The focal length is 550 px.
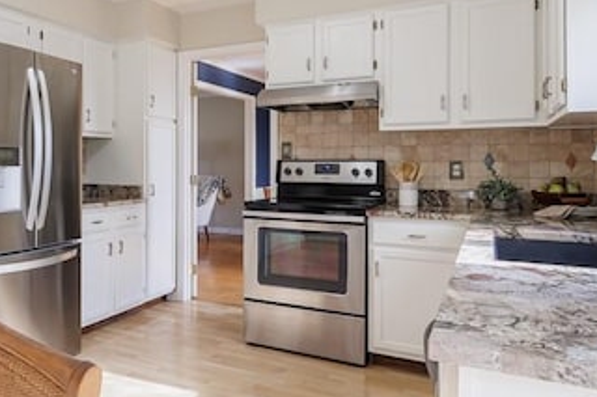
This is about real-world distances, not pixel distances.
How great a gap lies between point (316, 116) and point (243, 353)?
1667mm

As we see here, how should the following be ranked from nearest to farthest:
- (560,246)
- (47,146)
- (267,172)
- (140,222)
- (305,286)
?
1. (560,246)
2. (47,146)
3. (305,286)
4. (140,222)
5. (267,172)

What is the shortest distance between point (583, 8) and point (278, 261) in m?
1.90

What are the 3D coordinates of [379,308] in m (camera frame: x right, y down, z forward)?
(0.41, 0.58, 3.12)

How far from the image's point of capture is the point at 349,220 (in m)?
3.10

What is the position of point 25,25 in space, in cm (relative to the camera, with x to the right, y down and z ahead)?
(-166, -106, 309)

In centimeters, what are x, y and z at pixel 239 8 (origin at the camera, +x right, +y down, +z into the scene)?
(-45, -143, 407)

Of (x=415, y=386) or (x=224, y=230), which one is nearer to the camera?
(x=415, y=386)

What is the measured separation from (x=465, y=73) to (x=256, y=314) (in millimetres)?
1804

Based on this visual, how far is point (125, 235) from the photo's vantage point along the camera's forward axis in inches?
146

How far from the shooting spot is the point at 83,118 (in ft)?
10.7

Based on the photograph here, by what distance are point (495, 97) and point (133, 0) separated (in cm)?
248

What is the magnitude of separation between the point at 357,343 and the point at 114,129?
2.24m

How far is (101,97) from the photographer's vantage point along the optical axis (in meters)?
3.80

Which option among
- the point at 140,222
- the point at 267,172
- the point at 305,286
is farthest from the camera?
the point at 267,172

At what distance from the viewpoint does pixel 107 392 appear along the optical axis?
2.53 m

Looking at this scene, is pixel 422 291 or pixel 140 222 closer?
pixel 422 291

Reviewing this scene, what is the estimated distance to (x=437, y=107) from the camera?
3.28 meters

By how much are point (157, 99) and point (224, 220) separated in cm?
465

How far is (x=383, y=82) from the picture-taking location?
335cm

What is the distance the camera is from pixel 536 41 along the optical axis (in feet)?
10.2

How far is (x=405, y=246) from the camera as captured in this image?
3.06 m

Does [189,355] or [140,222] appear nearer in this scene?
[189,355]
